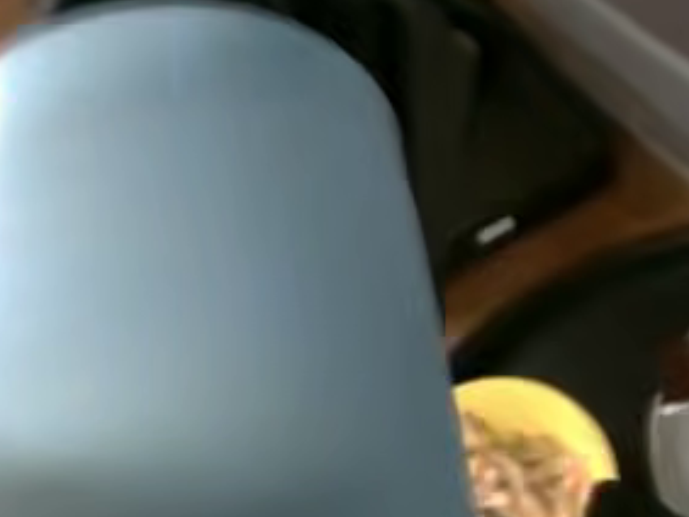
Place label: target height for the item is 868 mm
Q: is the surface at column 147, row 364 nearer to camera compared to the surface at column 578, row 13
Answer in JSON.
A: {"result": true}
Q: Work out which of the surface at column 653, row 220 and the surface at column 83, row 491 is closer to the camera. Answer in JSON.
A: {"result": "surface at column 83, row 491"}
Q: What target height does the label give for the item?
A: 868 mm
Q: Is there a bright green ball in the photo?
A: No, there isn't one.
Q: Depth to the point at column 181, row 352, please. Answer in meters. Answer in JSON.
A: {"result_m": 0.074}
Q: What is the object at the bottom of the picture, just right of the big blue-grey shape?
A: It is a round yellow dish or bowl with something that looks like food in it.
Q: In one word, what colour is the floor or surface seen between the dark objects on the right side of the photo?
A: Brown
